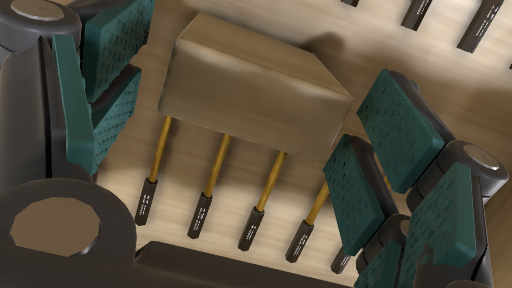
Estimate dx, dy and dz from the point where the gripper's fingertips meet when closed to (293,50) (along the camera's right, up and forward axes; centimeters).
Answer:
(1.8, 2.9, 3.6)

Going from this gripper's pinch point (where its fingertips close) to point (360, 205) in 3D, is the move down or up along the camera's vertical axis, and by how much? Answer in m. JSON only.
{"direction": "down", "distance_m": 0.034}

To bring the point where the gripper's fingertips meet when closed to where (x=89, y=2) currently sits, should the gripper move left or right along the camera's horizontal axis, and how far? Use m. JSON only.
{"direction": "left", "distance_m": 0.038}

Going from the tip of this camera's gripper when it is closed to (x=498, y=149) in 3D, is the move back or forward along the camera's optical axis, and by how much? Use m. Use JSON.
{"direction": "forward", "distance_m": 0.080}

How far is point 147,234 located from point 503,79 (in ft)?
0.71

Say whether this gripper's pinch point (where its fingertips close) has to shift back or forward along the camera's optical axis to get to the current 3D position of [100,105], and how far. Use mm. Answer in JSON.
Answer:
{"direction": "back", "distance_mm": 22}

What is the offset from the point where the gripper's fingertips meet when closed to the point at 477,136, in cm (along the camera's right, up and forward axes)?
(12.6, -0.9, 7.6)

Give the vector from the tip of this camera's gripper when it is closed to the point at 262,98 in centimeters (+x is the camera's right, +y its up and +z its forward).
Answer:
(0.4, 0.1, -1.2)

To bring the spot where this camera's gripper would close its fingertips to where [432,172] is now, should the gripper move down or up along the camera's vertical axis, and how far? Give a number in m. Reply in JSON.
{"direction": "down", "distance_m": 0.021}

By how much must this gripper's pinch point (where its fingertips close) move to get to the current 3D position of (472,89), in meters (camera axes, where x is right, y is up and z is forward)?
(0.116, 0.015, 0.064)

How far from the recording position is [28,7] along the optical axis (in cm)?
7.2

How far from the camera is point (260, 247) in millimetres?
232

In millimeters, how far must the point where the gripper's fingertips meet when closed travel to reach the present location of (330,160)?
45

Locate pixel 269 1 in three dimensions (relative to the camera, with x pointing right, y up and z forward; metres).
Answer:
(0.006, 0.066, 0.169)

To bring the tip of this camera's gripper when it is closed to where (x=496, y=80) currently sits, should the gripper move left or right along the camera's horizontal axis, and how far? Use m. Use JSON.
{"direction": "right", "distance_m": 0.127}

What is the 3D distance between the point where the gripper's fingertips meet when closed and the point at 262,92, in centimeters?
1.4

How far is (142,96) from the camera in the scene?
7.33 inches

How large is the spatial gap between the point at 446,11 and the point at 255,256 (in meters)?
0.17

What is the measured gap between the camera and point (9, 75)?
0.07 metres

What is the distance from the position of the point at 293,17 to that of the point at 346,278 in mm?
174
